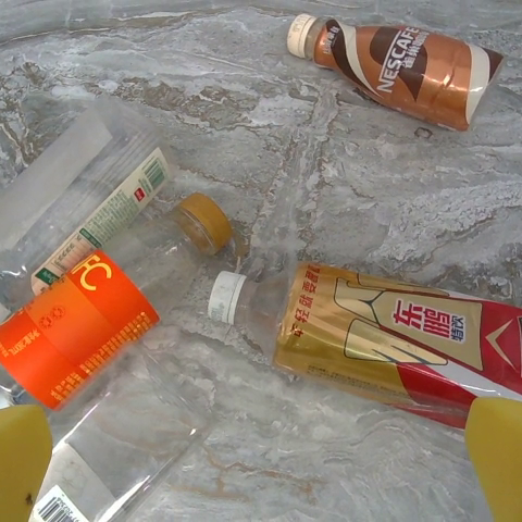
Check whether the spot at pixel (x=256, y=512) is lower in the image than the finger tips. Yes.
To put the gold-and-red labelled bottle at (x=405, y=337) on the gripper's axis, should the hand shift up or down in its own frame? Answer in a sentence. To aim directly at the gold-and-red labelled bottle at (x=405, y=337), the end effector must shift, in its own frame, down.
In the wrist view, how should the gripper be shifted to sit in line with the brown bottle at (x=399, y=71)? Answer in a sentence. The offset is 10.7 centimetres to the right and 6.6 centimetres up.
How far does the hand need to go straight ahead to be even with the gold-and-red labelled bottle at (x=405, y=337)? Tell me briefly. About 10.9 centimetres, forward only.
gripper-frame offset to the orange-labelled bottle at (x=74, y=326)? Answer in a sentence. The fingertips will meet the orange-labelled bottle at (x=74, y=326) after a gripper-frame move of 9.5 centimetres to the left, 5.5 centimetres down and 11.8 centimetres forward.
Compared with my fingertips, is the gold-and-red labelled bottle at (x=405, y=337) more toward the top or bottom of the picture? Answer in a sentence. The gold-and-red labelled bottle at (x=405, y=337) is nearer the top of the picture than the fingertips.
